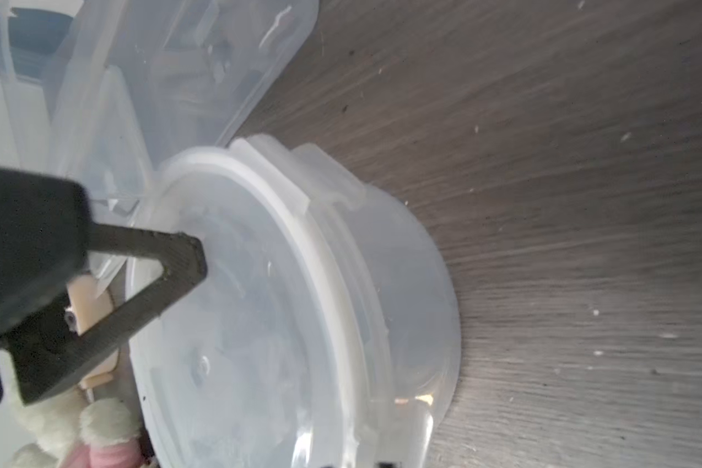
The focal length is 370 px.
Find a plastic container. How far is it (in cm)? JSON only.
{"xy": [330, 317], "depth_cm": 10.7}
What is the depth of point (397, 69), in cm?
17.8
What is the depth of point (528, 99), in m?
0.142
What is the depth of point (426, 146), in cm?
17.3
